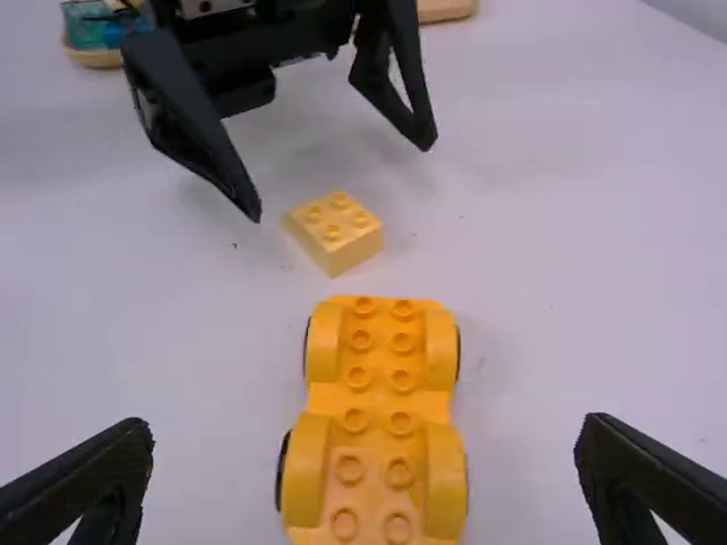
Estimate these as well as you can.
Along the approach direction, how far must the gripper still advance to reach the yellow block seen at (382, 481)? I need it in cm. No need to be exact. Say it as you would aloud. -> three centimetres
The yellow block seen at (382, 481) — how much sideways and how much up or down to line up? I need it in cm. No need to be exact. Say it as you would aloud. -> right: zero centimetres, down: five centimetres
